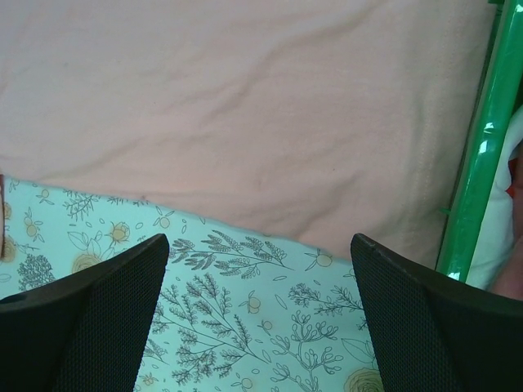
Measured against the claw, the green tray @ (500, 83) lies right.
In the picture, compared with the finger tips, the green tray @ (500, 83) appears higher.
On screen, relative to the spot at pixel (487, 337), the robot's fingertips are higher.
